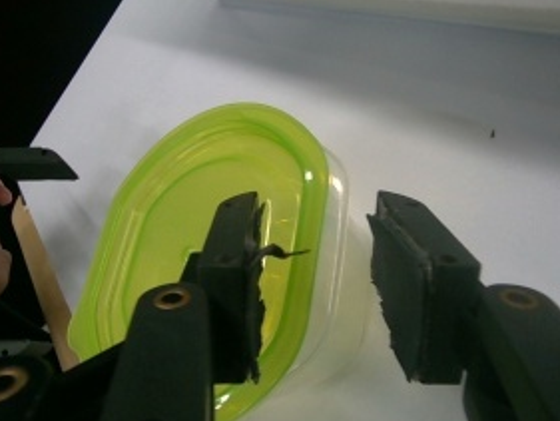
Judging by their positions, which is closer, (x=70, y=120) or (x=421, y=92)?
(x=421, y=92)

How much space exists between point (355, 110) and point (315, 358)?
109mm

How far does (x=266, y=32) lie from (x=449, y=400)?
22.0 centimetres

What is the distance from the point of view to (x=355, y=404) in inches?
5.96

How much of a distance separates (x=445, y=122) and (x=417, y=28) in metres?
0.05

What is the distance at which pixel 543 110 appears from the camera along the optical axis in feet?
0.48

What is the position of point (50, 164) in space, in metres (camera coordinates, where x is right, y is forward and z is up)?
(-0.126, 0.238, 0.025)

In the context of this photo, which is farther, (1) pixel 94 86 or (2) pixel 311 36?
(1) pixel 94 86

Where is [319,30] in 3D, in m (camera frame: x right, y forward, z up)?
(0.022, 0.232, 0.097)

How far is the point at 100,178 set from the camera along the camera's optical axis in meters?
0.33

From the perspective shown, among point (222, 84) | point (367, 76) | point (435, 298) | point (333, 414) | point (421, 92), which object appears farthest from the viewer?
point (222, 84)

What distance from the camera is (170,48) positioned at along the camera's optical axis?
334mm

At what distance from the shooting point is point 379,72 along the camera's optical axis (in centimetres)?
19.6

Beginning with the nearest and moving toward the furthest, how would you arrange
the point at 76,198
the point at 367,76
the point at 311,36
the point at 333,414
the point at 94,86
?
the point at 333,414 → the point at 367,76 → the point at 311,36 → the point at 76,198 → the point at 94,86

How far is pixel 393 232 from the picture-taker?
0.09 metres

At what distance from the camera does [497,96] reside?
15.8 cm

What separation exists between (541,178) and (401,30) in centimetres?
9.6

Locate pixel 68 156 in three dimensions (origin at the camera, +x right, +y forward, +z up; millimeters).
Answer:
(-184, 376, 47)

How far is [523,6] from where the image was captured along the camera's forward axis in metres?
0.15

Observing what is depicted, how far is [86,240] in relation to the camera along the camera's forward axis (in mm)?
303

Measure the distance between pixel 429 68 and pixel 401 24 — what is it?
0.03m

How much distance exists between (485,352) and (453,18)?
0.494ft
